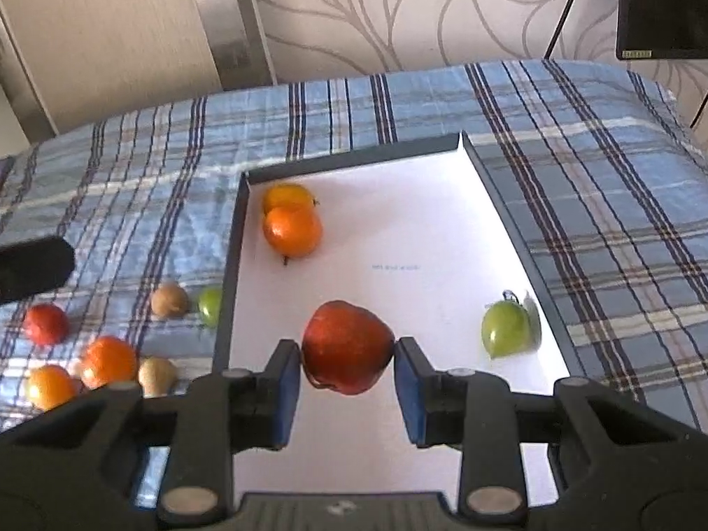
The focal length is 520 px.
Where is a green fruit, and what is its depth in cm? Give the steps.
Position in the image: (508, 332)
Edges: (481, 335), (530, 319)
Span in pixels = √((530 − 481)² + (335 − 319)²) = 52 px
Actual span ≈ 2.7 cm
Distance from the camera = focal length × actual span / span in pixels = 520 × 2.7 / 52 = 27.0 cm
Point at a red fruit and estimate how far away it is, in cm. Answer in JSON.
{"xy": [45, 323], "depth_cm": 32.8}
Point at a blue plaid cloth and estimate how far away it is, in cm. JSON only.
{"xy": [678, 307], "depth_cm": 27.2}
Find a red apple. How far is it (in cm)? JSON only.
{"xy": [348, 345], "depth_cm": 13.6}
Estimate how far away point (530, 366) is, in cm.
26.0
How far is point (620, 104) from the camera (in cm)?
44.8
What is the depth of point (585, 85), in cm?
47.5
